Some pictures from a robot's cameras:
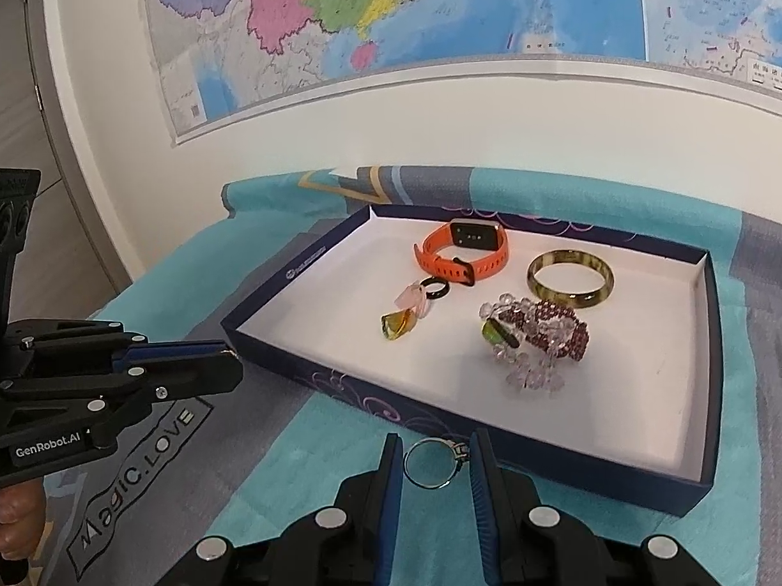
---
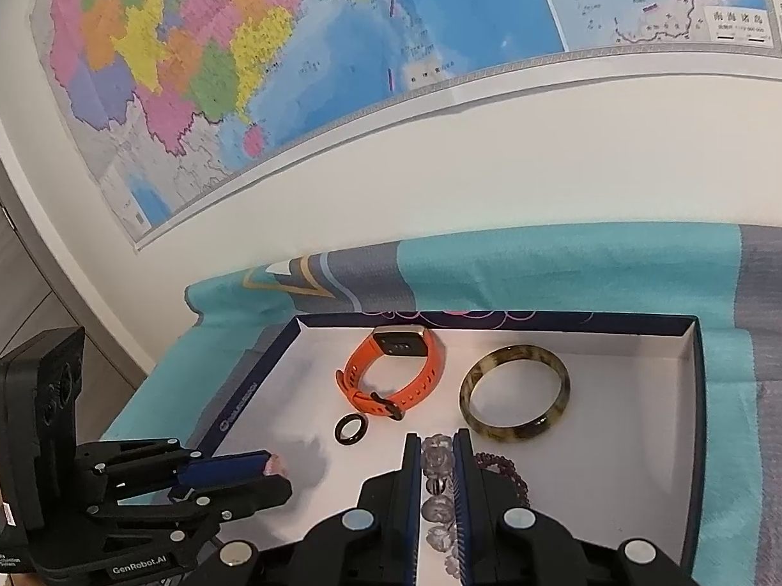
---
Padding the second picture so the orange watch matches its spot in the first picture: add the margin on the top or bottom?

bottom

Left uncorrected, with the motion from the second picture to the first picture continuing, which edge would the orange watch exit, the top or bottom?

top

